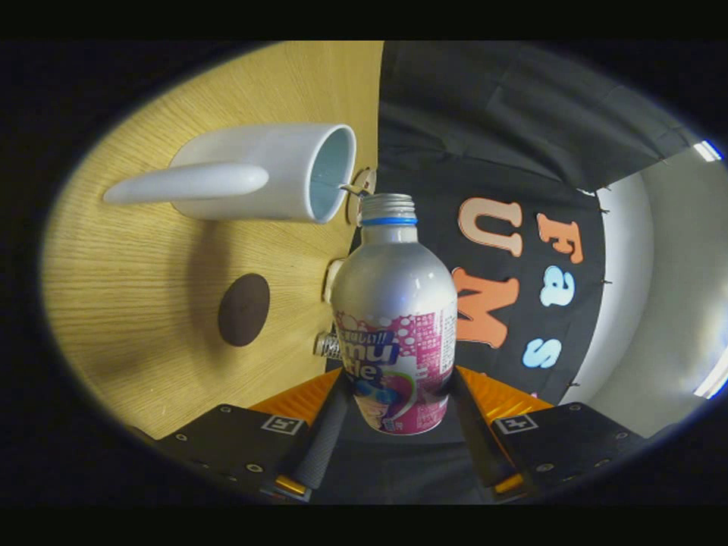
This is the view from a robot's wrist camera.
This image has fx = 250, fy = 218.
**Question:** Turning the picture 90 degrees clockwise into portrait, which half would hold the dark round coaster at (x=244, y=308), the bottom or top?
[a] bottom
[b] top
**Answer:** b

**Question:** With pixel columns counted from the left edge, is the centre column minus the dark round coaster at (x=244, y=308)'s column negative or positive?
[a] positive
[b] negative
**Answer:** a

